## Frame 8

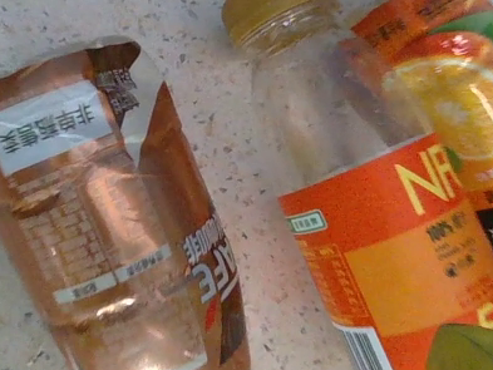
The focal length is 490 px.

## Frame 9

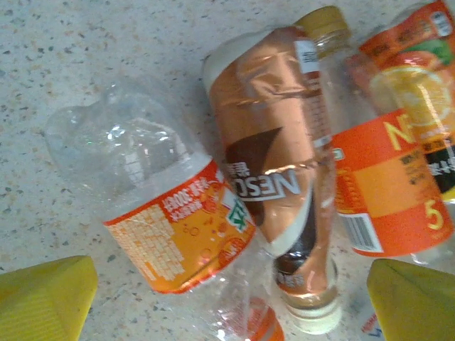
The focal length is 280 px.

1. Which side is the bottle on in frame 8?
right
